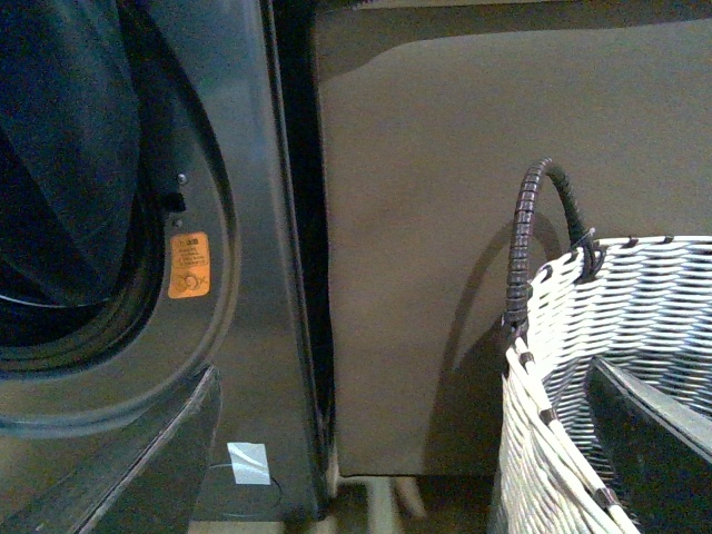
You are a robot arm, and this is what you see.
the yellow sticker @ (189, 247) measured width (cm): 3.3
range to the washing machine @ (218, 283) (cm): 38.0
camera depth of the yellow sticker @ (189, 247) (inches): 14.3
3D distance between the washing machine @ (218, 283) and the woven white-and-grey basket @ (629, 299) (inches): 14.1
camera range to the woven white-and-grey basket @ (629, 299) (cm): 38.5
